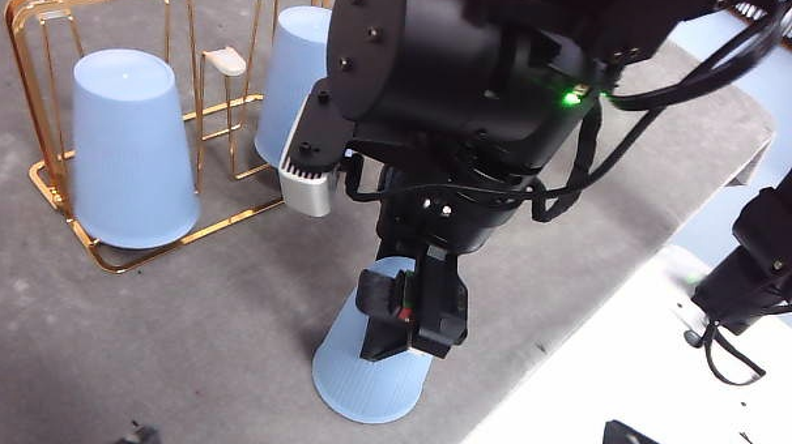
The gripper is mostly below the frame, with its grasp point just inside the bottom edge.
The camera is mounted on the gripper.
> Does the ribbed blue cup at x=133, y=199 lie on the left-hand or right-hand side of the gripper? Reply in plain English.
Going by the photo, left.
> How far forward along the approach axis does the ribbed blue cup at x=133, y=199 sit relative to the gripper's fingertips? Reply in plain English.
Approx. 27.7 centimetres.
